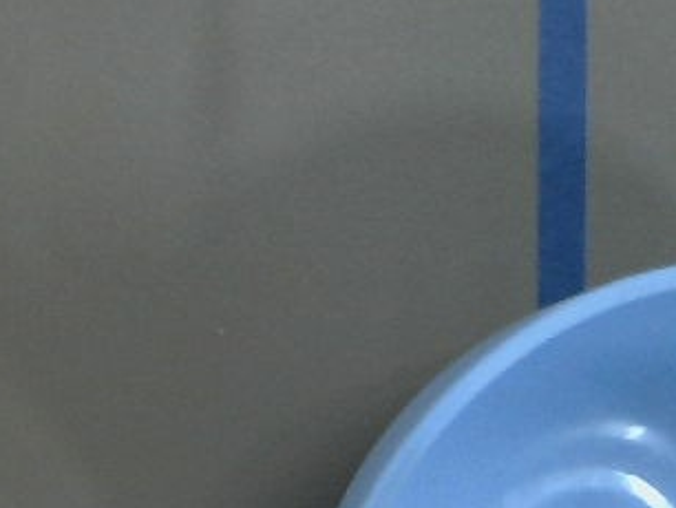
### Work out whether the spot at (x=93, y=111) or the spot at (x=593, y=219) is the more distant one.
I think the spot at (x=593, y=219).

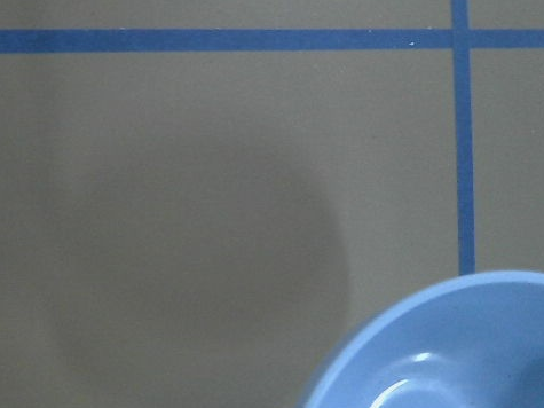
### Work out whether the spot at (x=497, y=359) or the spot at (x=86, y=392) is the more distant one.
I think the spot at (x=86, y=392).

